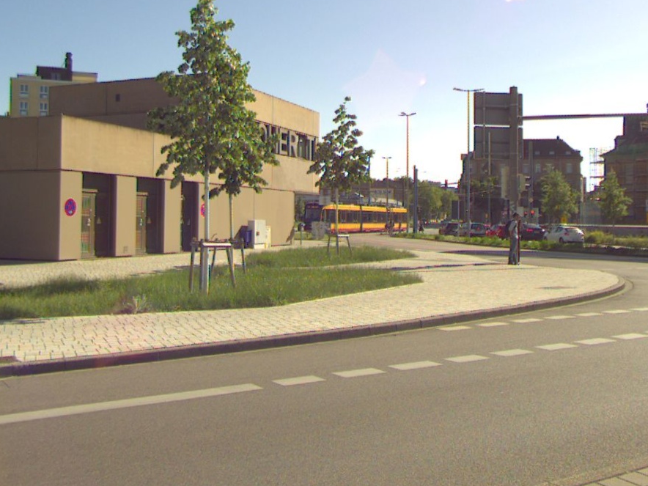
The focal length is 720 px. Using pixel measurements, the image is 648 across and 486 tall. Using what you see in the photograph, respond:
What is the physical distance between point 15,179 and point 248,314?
16013 mm

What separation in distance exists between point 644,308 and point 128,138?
63.9 ft

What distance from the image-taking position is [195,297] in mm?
12033

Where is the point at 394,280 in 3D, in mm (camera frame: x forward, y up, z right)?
(16472, -805, 1581)

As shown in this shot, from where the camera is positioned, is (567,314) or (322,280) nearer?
(567,314)

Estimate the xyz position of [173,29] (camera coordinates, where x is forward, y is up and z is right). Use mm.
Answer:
(13447, 3908, -2887)

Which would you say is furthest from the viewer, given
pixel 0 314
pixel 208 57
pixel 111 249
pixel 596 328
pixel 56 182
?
pixel 111 249

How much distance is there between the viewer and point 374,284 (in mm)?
15618

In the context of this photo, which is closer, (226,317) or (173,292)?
(226,317)

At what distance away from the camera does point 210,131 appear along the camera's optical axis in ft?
44.5

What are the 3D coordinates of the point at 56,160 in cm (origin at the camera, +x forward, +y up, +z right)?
(2274, 253, -861)

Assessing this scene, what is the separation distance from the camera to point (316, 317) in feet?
32.4

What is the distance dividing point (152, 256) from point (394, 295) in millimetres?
13311

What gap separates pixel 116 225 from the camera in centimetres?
2554

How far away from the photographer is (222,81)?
43.4 feet

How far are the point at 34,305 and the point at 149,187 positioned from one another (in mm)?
16961

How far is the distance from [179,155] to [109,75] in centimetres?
2169

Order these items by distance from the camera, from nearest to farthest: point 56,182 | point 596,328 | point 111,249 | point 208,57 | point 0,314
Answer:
point 596,328 → point 0,314 → point 208,57 → point 56,182 → point 111,249

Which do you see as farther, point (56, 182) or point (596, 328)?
point (56, 182)

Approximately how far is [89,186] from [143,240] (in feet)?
12.4

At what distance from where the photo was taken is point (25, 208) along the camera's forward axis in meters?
23.2

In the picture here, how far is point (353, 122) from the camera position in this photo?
26.7 m

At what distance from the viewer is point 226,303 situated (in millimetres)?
11764
